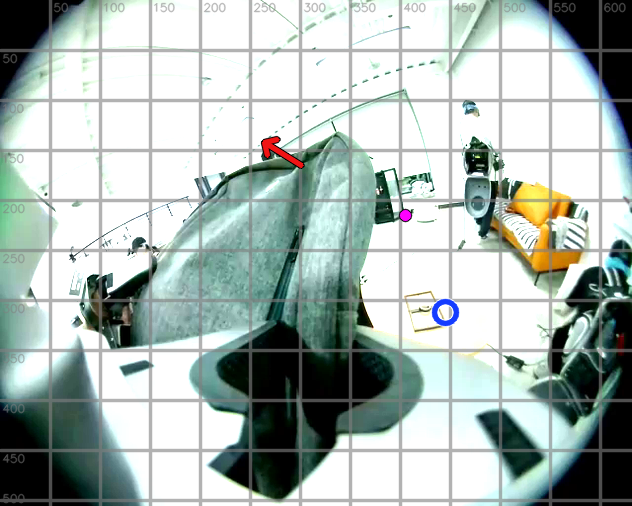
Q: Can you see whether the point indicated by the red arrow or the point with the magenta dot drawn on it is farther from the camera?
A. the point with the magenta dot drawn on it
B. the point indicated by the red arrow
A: B
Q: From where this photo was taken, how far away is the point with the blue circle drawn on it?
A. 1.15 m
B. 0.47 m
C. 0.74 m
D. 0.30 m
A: B
